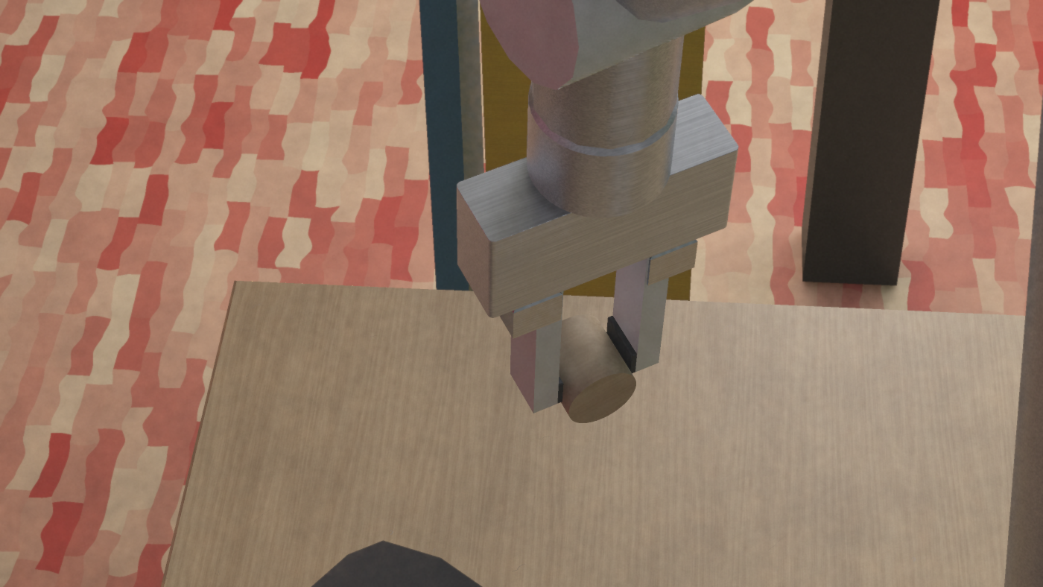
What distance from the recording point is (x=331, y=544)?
42.38 inches

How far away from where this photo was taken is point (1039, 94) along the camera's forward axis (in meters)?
2.677

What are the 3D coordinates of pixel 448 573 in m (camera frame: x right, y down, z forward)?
(-0.018, 0.068, 0.534)

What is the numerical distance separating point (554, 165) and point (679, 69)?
57 mm

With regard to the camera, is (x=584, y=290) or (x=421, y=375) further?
(x=584, y=290)

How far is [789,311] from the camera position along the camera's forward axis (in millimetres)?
1184

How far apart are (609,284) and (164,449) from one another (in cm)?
75.8

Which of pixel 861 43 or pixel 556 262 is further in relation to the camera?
pixel 861 43

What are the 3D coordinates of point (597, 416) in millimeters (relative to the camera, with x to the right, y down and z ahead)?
(33, 52, 933)

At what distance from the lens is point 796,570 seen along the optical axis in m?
1.061

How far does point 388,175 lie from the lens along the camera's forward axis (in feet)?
8.495

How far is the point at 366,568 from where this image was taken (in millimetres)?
545

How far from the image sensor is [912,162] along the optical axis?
2.311 meters

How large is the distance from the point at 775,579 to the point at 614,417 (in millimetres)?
129

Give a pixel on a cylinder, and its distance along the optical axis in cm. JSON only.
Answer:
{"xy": [591, 371], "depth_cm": 91.3}

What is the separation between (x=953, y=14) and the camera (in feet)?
9.151

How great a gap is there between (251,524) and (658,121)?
401mm

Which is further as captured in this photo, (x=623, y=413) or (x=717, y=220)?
(x=623, y=413)
